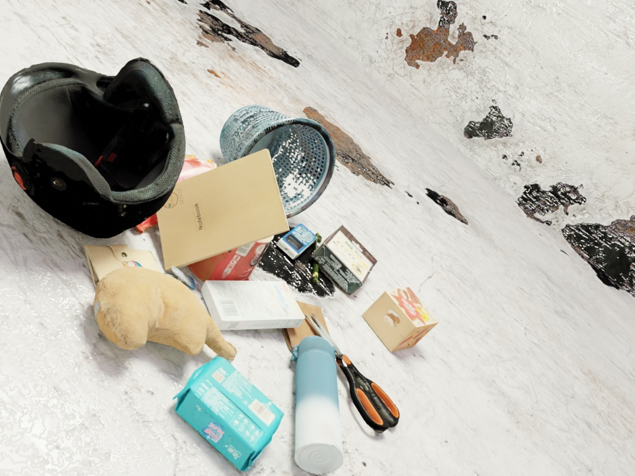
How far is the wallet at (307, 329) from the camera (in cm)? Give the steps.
Endpoints: (283, 332), (322, 310)
Actual size ≈ 7.7 cm
Apparent size = √((322 − 283)² + (332 − 310)²) = 45 px
Focal length ≈ 610 px
Distance = focal length × actual size ÷ apparent size = 610 × 7.7 ÷ 45 = 104.4 cm
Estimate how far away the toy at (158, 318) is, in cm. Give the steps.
Endpoints: (100, 330), (233, 345)
Actual size ≈ 18.4 cm
Apparent size = √((233 − 100)² + (345 − 330)²) = 134 px
Distance = focal length × actual size ÷ apparent size = 610 × 18.4 ÷ 134 = 83.8 cm
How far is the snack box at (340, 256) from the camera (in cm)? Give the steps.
Endpoints: (321, 242), (362, 285)
Actual size ≈ 12.2 cm
Apparent size = √((362 − 321)² + (285 − 242)²) = 59 px
Distance = focal length × actual size ÷ apparent size = 610 × 12.2 ÷ 59 = 126.1 cm
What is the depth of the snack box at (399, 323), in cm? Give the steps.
Endpoints: (380, 295), (418, 342)
Actual size ≈ 11.6 cm
Apparent size = √((418 − 380)² + (342 − 295)²) = 60 px
Distance = focal length × actual size ÷ apparent size = 610 × 11.6 ÷ 60 = 117.9 cm
